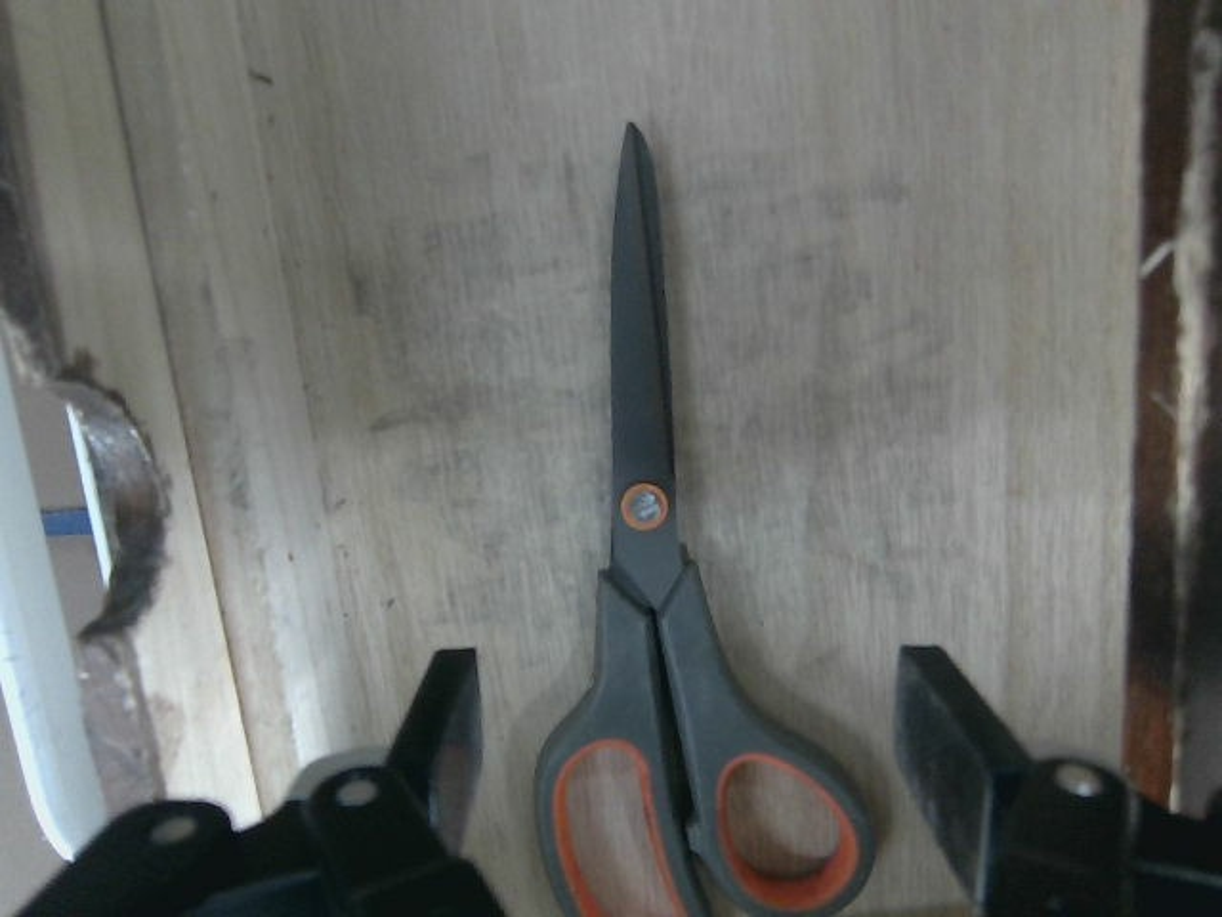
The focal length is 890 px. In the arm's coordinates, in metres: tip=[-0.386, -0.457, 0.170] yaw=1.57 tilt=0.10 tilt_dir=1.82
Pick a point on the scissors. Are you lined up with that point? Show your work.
Scissors: at (663, 702)
Where the gripper would land: (665, 599)
Offset right in the image: about -0.001 m
Offset up in the image: about -0.025 m
Image right, in the arm's axes = (cos(yaw), sin(yaw)) = (cos(1.57), sin(1.57)) = (0.001, 1.000)
Image up, in the arm's axes = (-sin(yaw), cos(yaw)) = (-1.000, 0.001)
Move = offset right * image right + offset up * image up = -0.001 * (0.001, 1.000) + (-0.025) * (-1.000, 0.001) = (0.025, -0.001) m
Goal = tip + move = (-0.386, -0.457) + (0.025, -0.001) = (-0.361, -0.458) m
Distance to move = sqrt(0.025^2 + (-0.001)^2) = 0.025 m
Lined up (within 0.02 m)? 0.025 >= 0.02, so no
